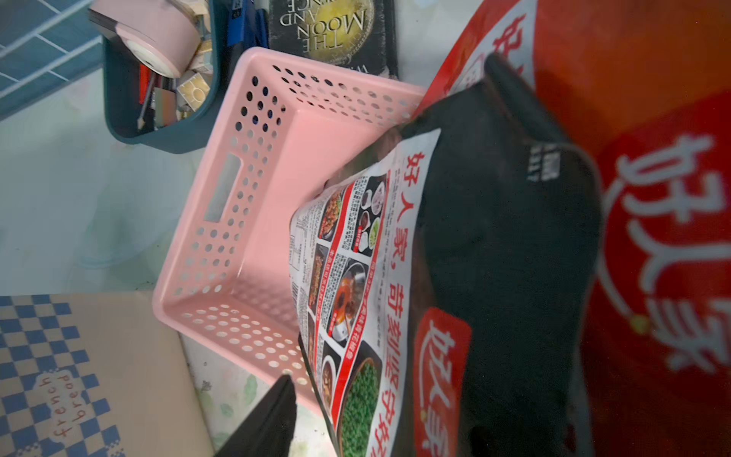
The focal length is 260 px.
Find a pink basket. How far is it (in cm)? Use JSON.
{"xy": [303, 111], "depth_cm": 31.0}
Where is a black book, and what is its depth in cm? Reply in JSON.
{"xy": [339, 32], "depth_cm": 29.4}
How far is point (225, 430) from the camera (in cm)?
30.5
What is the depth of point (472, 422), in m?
0.074
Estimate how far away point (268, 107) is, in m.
0.278
